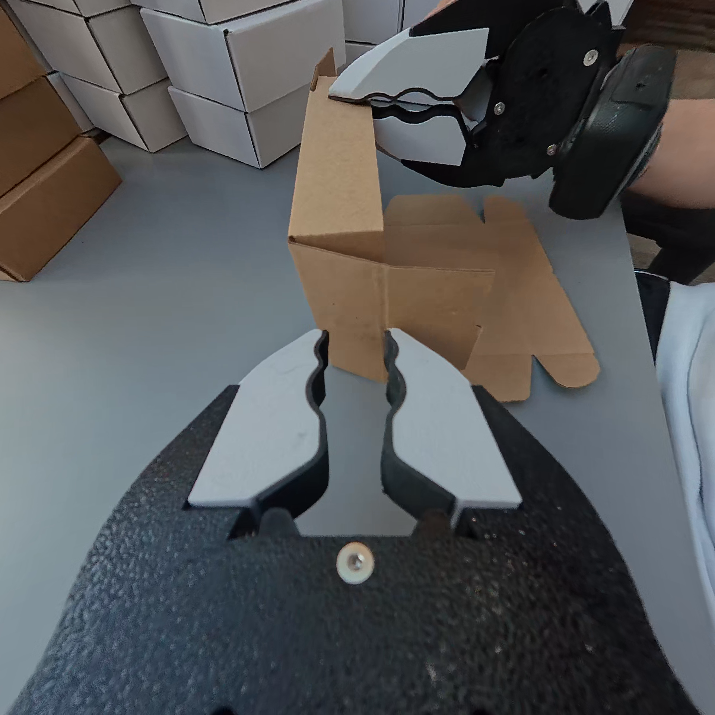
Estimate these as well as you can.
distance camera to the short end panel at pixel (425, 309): 135 millimetres
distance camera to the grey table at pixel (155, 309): 234 millimetres
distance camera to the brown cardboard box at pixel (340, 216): 129 millimetres
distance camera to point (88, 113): 356 millimetres
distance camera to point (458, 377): 96 millimetres
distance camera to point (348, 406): 194 millimetres
